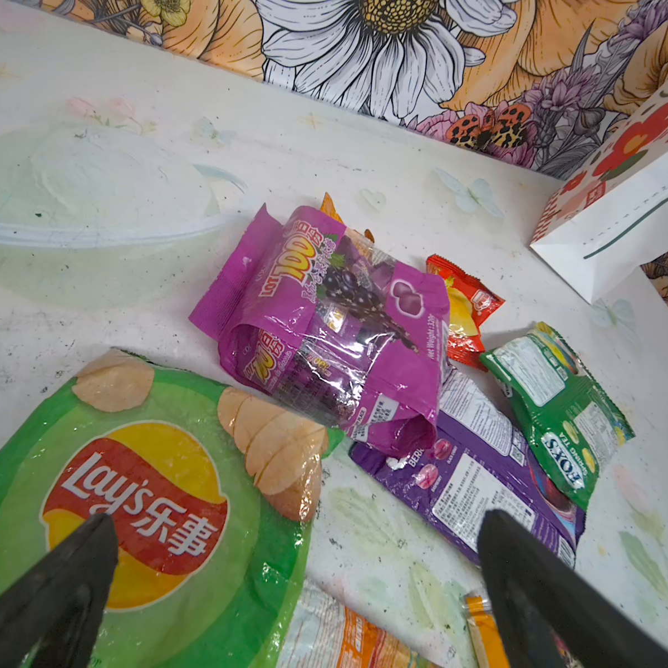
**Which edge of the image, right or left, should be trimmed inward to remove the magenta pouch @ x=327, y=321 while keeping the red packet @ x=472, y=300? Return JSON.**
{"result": "left"}

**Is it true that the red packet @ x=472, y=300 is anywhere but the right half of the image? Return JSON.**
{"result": "no"}

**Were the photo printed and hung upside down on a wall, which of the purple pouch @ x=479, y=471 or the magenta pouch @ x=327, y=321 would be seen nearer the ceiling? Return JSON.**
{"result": "the purple pouch"}

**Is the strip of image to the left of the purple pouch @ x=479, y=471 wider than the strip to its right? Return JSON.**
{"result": "yes"}

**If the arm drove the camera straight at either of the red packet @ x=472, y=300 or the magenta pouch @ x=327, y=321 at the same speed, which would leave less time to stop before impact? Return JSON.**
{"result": "the magenta pouch"}

